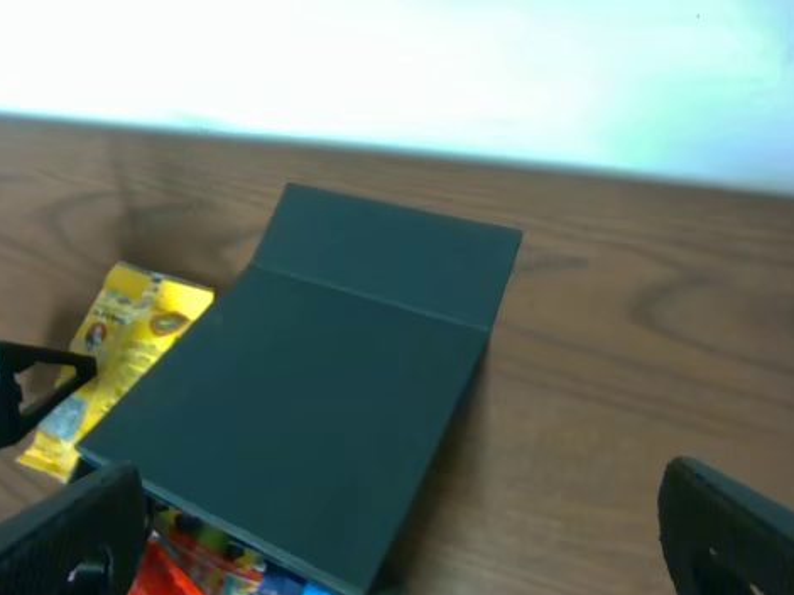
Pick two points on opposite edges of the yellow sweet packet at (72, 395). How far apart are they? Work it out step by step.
Actual size: about 18.0 cm
Edge pixels: (19, 461), (168, 277)
Size in pixels = sqrt((168 - 19)^2 + (461 - 277)^2) = 237 px
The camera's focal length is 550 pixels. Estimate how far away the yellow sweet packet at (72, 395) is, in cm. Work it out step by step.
Distance from the camera = focal length * actual size / size in pixels = 550 * 18.0 / 237 = 41.8 cm
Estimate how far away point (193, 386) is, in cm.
35.5
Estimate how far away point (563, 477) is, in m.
0.33
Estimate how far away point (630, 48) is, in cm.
30.2
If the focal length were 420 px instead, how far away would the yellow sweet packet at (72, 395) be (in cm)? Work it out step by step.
Distance from the camera = focal length * actual size / size in pixels = 420 * 18.0 / 237 = 31.9 cm
